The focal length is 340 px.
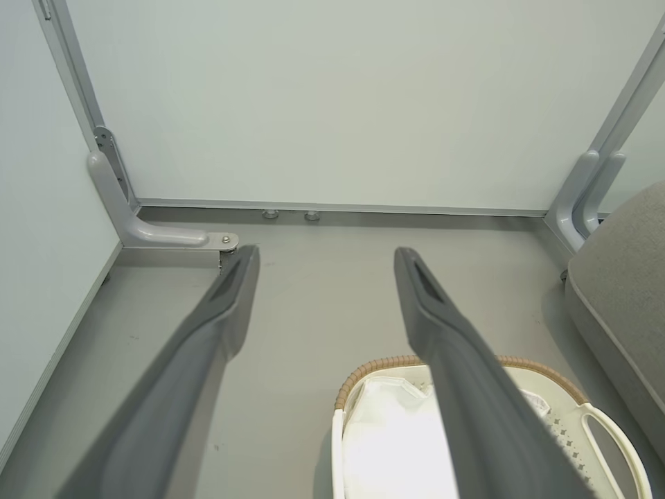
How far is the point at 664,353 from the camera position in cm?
43.1

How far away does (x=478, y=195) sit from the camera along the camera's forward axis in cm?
75.9

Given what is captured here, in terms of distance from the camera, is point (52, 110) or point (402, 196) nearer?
point (52, 110)

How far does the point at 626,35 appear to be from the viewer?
55.0cm

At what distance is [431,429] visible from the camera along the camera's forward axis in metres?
0.447

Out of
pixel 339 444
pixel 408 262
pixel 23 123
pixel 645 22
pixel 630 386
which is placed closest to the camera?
pixel 408 262

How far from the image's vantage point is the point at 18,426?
368 millimetres

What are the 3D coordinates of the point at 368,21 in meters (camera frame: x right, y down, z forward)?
(0.056, -0.350, 0.505)

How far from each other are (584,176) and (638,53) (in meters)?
0.241

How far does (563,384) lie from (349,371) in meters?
0.287

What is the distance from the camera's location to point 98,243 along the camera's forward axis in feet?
1.728

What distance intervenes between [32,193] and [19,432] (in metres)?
0.284

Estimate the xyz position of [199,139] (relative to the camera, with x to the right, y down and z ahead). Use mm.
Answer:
(-246, -205, 612)

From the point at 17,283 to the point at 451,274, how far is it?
2.356ft

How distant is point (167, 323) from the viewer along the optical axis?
57.9 cm

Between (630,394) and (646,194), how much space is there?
0.289 metres

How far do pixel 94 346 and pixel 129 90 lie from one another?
43.1cm

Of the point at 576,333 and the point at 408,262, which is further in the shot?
the point at 576,333

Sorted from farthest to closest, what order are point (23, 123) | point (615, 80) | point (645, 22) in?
point (615, 80)
point (645, 22)
point (23, 123)

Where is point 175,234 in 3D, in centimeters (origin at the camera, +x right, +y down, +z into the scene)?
(-28.8, -2.8, 61.0)

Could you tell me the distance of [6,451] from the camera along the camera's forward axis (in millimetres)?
350

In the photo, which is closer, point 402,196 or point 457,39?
point 457,39

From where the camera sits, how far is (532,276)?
750 millimetres
